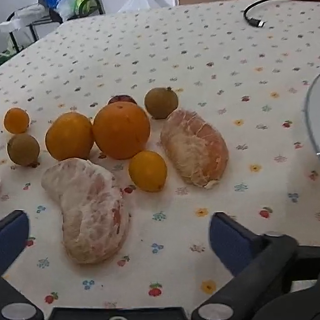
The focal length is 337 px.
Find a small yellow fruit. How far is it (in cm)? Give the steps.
Location: (147, 170)
Edges: (143, 191), (151, 151)
Apparent size = √((151 − 143)² + (191 − 151)²) = 41 px
Real size ≈ 2.6 cm
Distance = focal length × real size ÷ apparent size = 337 × 2.6 ÷ 41 = 21.4 cm
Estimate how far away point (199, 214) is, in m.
0.187
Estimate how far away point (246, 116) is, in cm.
24.7
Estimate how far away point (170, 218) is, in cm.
19.1
